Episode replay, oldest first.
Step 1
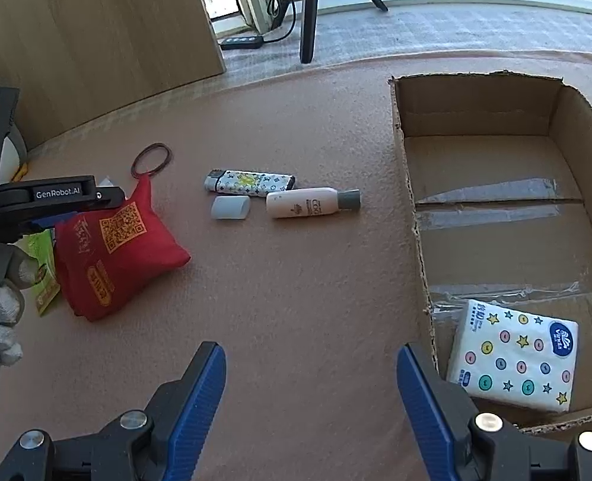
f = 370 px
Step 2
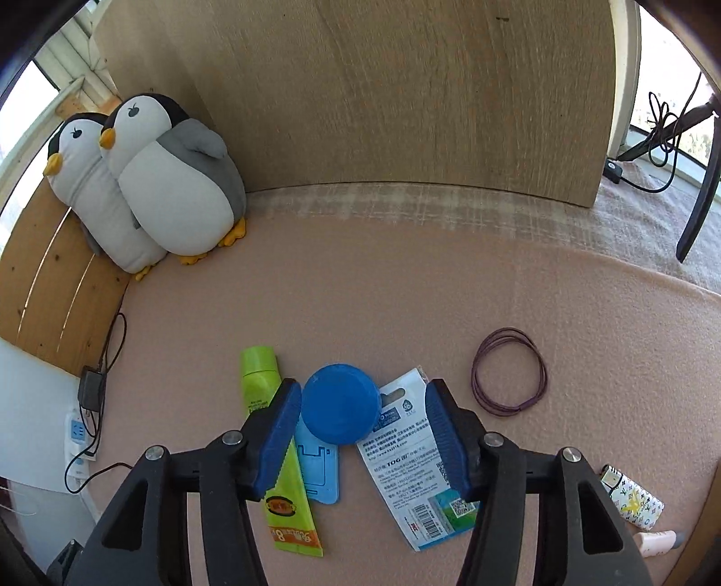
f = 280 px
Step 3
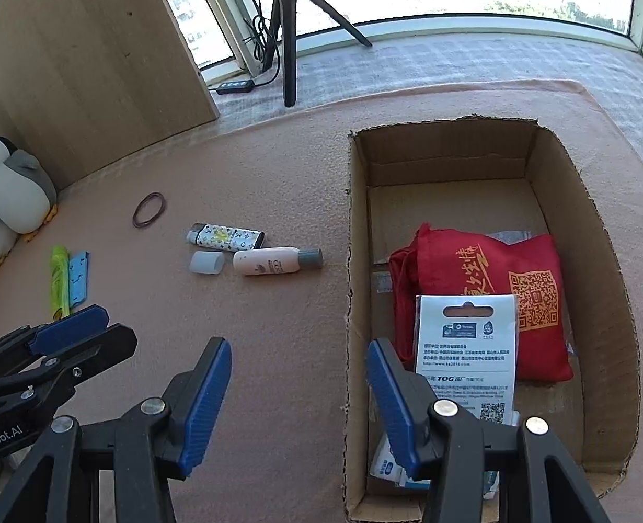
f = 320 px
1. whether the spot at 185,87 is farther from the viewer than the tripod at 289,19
yes
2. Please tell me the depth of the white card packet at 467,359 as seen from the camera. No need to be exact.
6 inches
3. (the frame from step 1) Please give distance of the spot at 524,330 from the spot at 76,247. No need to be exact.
13 inches
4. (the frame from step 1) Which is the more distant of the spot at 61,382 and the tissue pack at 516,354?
the spot at 61,382
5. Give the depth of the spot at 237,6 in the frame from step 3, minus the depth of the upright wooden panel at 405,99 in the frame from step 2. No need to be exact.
8 inches
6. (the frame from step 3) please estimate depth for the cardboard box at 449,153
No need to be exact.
10 inches
